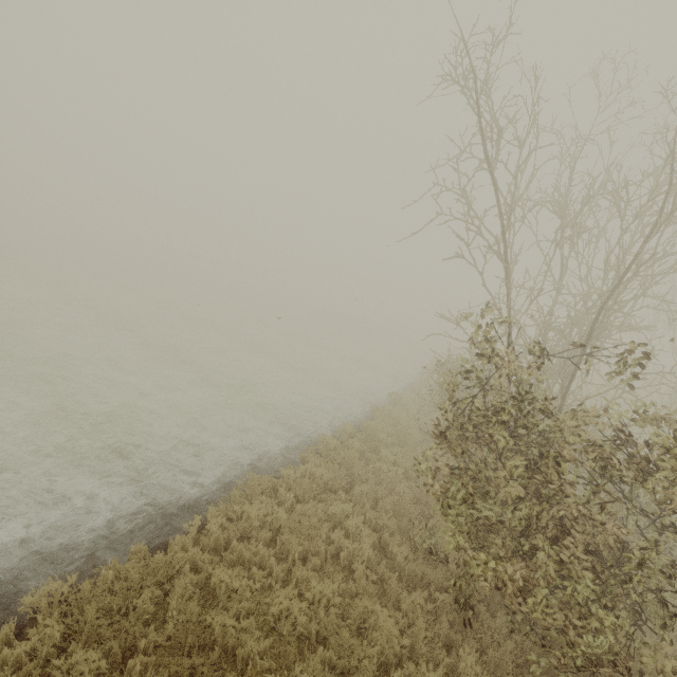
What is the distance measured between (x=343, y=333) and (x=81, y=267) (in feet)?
89.3

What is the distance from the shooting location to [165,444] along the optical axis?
32.7 feet

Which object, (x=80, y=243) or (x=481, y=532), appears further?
(x=80, y=243)

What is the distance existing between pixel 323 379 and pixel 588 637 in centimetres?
1498

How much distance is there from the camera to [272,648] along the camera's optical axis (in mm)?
5219

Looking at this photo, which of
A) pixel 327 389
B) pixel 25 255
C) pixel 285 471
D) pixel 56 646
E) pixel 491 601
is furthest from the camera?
pixel 25 255

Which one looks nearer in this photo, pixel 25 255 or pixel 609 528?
pixel 609 528

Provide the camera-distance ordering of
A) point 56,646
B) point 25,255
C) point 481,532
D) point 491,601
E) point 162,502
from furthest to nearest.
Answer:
point 25,255 > point 162,502 > point 491,601 > point 481,532 > point 56,646

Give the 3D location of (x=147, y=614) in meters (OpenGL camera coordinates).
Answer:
(-2.87, -4.15, -5.09)

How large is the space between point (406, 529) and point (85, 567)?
6.24m

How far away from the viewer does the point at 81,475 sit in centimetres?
810

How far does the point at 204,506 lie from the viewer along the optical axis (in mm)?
7719

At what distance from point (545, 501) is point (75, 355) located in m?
17.5

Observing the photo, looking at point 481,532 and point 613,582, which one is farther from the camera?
point 481,532

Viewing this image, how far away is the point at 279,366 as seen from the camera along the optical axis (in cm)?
1928

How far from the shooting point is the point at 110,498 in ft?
24.6

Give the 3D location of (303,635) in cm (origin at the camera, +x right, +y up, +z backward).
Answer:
(-58, -483, -551)

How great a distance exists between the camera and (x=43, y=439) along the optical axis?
9211mm

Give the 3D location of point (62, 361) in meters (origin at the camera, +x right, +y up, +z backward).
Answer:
(-11.35, -0.94, -13.95)
